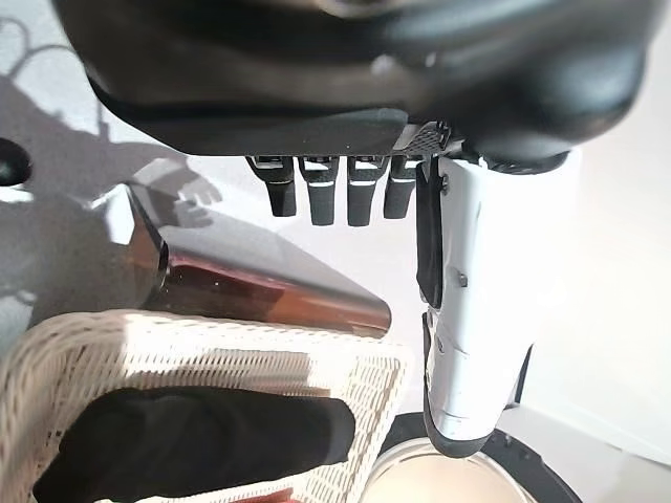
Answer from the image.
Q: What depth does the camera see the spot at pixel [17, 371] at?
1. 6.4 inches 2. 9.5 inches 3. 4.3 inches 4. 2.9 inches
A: 1
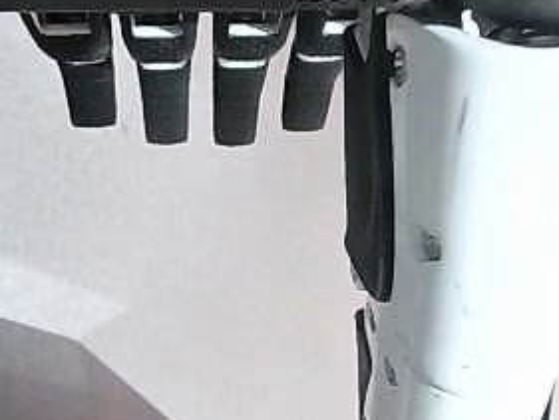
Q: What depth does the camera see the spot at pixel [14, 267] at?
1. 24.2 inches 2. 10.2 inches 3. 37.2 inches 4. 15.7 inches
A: 1
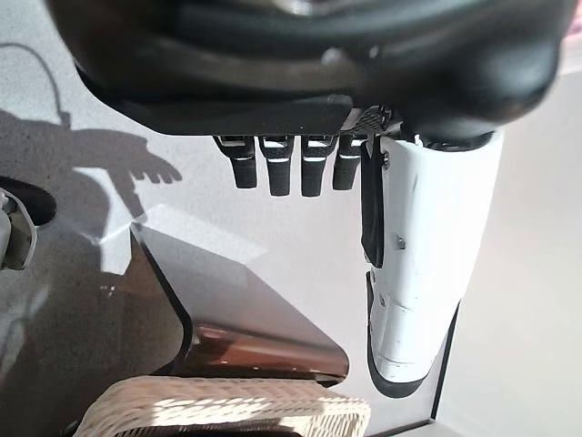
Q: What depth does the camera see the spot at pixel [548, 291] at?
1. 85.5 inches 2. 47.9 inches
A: 2
